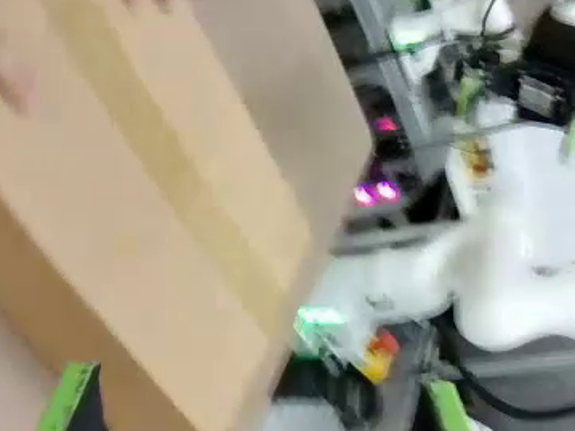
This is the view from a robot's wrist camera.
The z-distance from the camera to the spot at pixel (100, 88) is 14.3 inches.
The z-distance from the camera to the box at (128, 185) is 14.7 inches.
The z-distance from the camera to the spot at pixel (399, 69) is 72.3 inches.
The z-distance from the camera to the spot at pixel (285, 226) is 20.9 inches.
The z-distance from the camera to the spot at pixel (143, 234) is 14.8 inches.
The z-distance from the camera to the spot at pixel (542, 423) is 108.5 inches.
